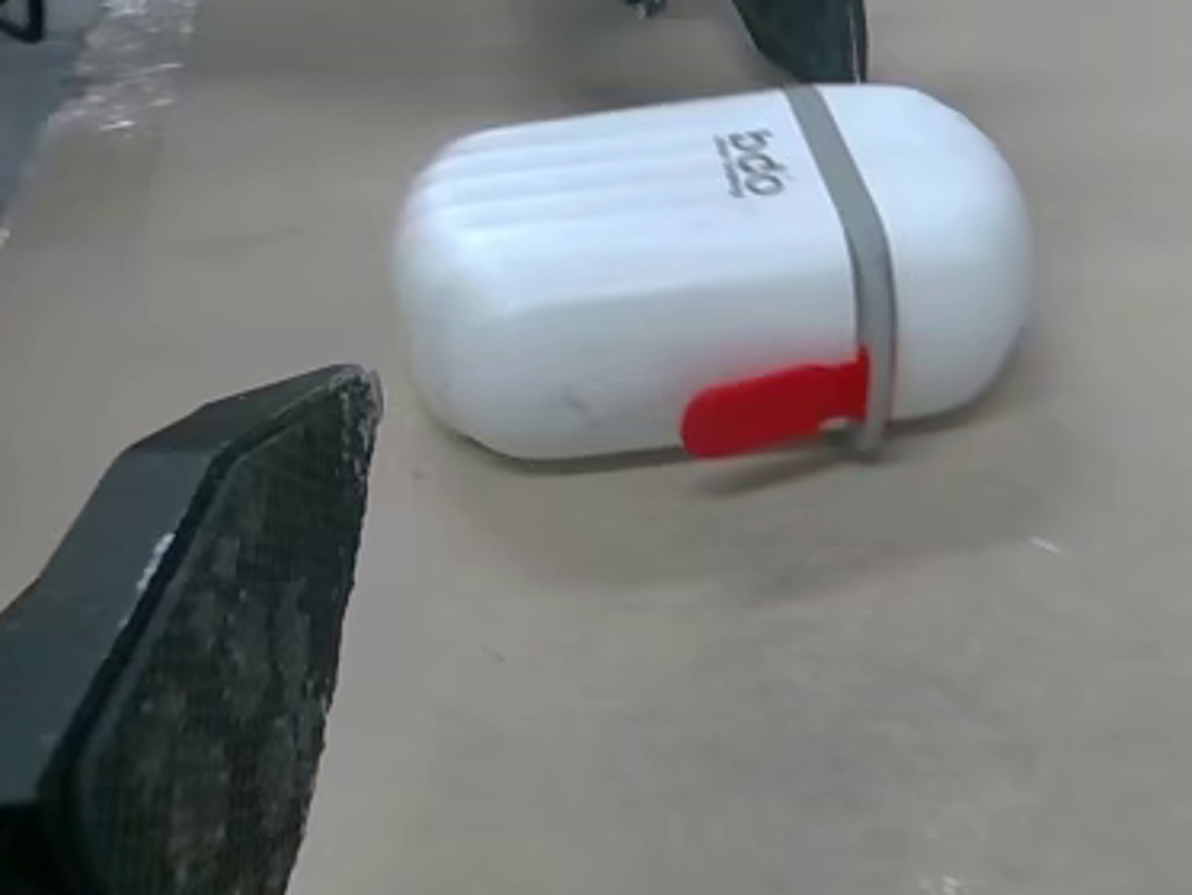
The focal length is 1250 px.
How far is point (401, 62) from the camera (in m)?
0.32
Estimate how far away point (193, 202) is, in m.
0.27
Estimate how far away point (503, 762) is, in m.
0.16
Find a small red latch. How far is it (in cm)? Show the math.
Pixel: (787, 404)
Edge pixels: (683, 431), (866, 387)
Size in pixels = sqrt((866 - 683)**2 + (431 - 387)**2) = 188 px
Real size ~ 3.0 cm
Distance from the camera = focal length * real size / size in pixels = 1250 * 3.0 / 188 = 19.9 cm
